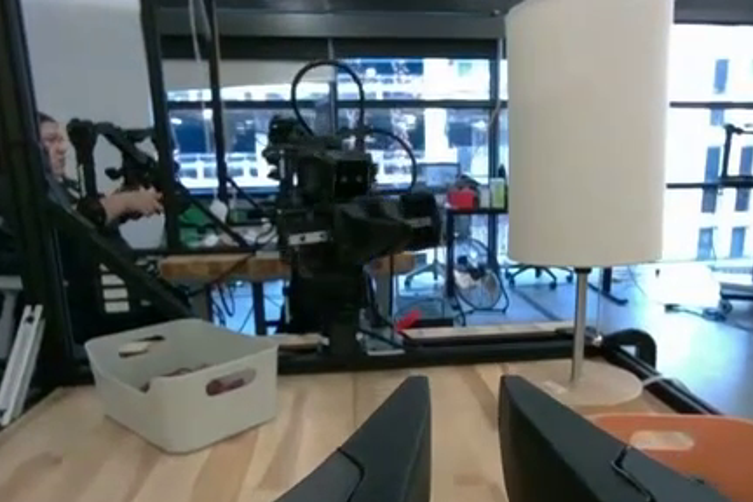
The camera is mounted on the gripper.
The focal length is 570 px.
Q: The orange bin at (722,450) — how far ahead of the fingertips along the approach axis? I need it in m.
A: 0.259 m
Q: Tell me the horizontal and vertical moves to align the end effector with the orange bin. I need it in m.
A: 0.211 m right and 0.188 m down
